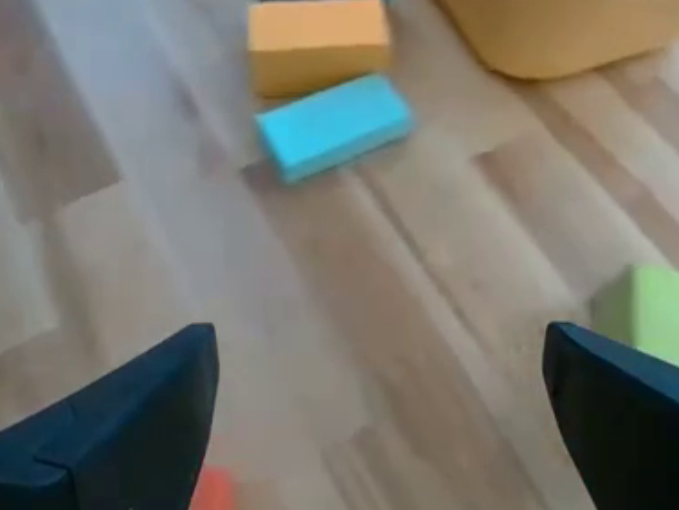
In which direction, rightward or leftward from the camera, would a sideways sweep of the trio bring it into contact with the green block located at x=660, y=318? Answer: rightward
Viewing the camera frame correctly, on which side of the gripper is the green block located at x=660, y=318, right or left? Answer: right
